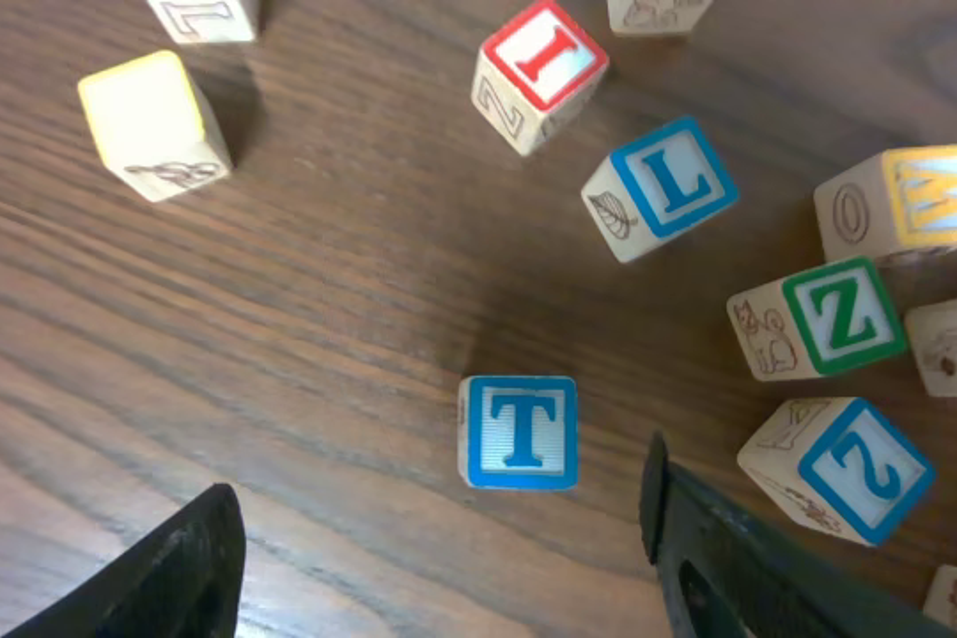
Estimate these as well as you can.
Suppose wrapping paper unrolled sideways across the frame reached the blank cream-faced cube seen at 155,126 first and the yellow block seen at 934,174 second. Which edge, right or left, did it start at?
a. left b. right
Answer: a. left
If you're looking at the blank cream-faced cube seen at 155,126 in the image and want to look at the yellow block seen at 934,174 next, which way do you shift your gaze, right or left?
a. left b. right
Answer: b. right
